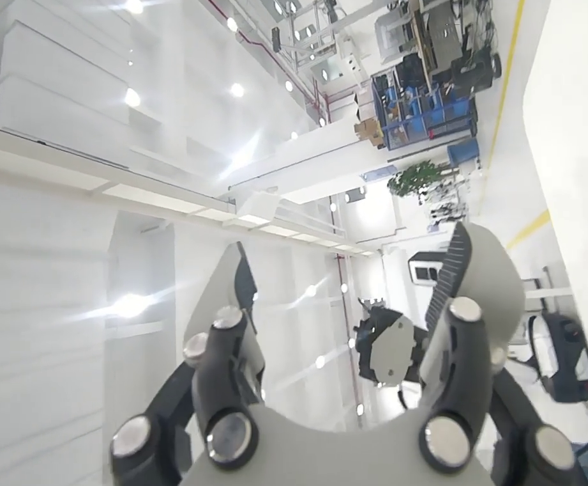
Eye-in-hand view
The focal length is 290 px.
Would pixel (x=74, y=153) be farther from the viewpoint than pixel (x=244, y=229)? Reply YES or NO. NO
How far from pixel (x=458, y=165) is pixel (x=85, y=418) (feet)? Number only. 22.6
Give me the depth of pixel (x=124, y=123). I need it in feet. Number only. 14.8
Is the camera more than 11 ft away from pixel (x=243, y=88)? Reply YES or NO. YES
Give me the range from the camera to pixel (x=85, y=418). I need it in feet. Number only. 13.8
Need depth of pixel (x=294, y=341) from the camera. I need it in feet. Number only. 19.8
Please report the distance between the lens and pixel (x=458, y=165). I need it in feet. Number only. 16.3
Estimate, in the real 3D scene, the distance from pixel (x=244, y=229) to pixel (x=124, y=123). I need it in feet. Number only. 9.1
